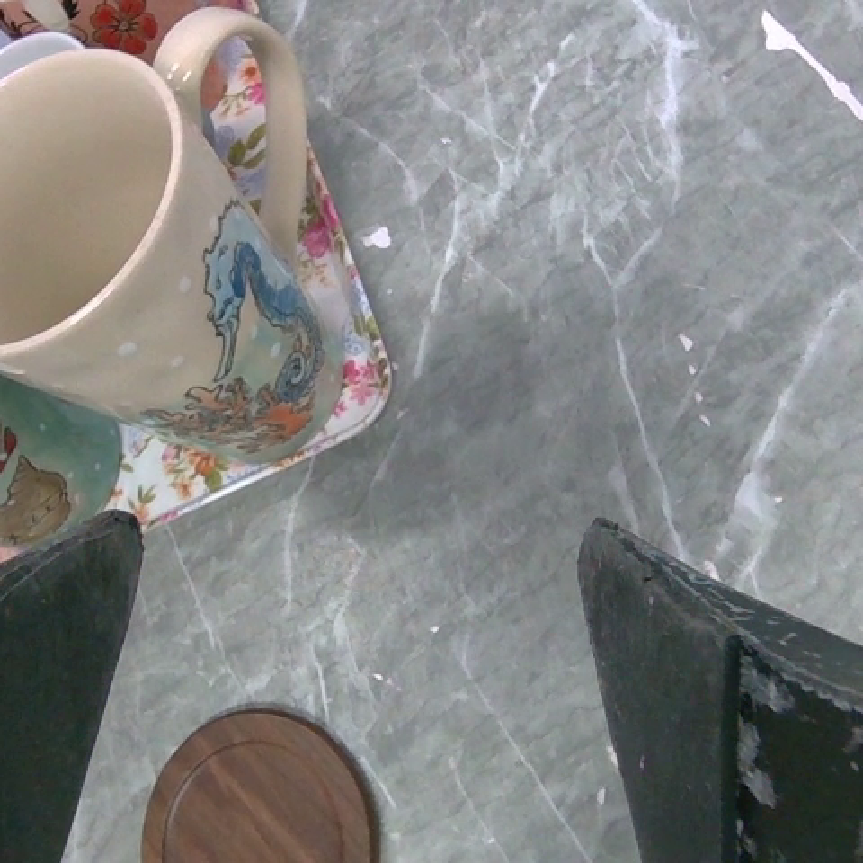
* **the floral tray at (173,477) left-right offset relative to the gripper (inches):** left by 3.4
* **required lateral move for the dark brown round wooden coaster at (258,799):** left
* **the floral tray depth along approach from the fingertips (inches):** 4.5
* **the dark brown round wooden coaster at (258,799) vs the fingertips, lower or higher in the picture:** lower
